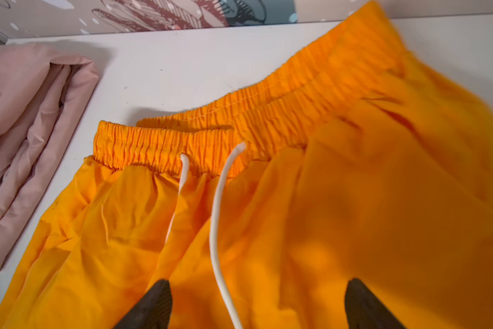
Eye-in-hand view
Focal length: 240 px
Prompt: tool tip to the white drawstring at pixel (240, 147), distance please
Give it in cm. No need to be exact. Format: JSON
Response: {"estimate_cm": 10}

